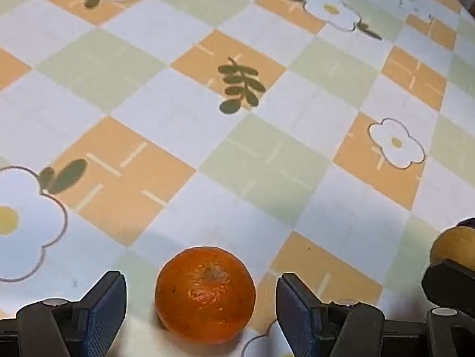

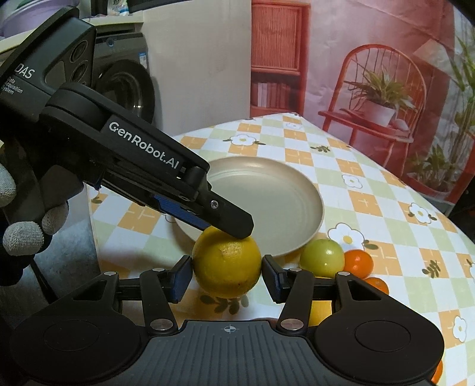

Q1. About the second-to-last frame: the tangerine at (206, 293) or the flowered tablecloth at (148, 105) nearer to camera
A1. The tangerine

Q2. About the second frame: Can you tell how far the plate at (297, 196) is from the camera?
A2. Approximately 12.1 inches

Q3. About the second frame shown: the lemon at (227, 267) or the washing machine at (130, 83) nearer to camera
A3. The lemon

